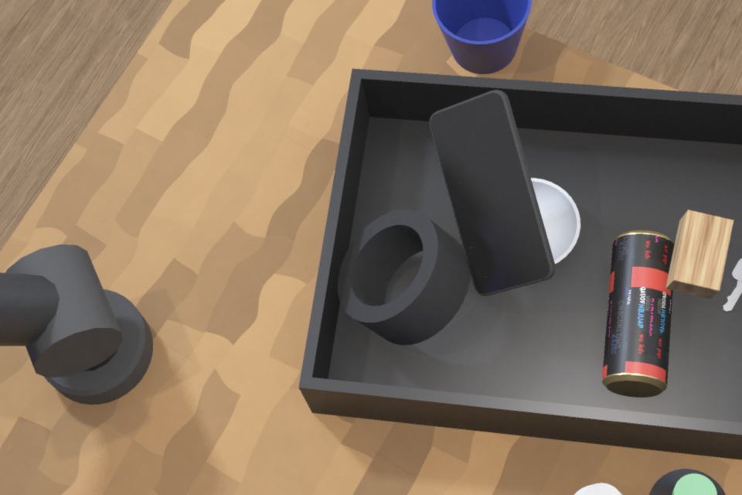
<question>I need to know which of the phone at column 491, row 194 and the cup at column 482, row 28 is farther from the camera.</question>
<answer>cup</answer>
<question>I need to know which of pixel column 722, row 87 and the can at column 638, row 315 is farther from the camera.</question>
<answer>pixel column 722, row 87</answer>
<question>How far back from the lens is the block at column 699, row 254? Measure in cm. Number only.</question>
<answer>108.5</answer>
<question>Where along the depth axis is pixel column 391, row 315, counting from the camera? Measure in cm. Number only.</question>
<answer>109.7</answer>
